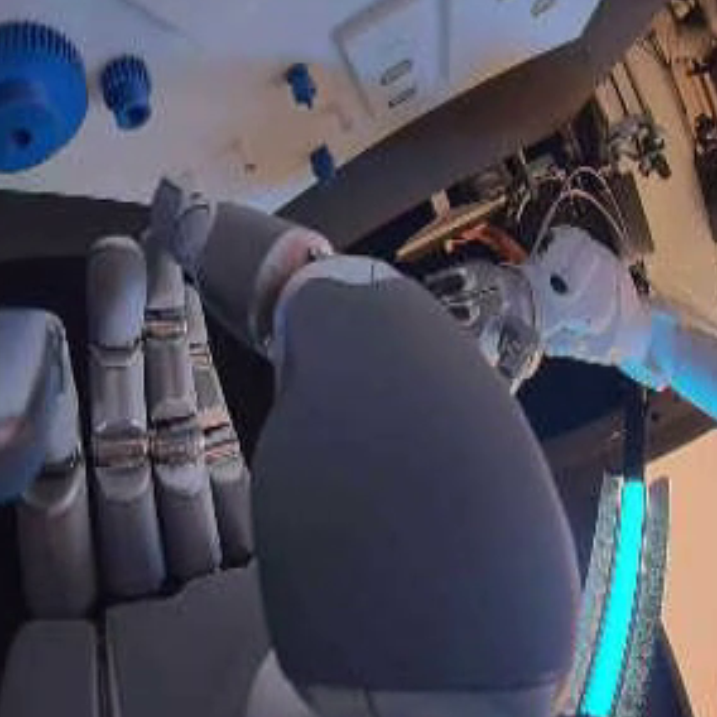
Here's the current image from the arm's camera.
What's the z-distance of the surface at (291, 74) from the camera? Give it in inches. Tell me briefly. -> Approximately 6.6 inches.
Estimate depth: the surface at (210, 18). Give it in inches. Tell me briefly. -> The surface at (210, 18) sits about 4.2 inches away.
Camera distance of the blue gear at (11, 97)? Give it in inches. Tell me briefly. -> Close to 2.3 inches.
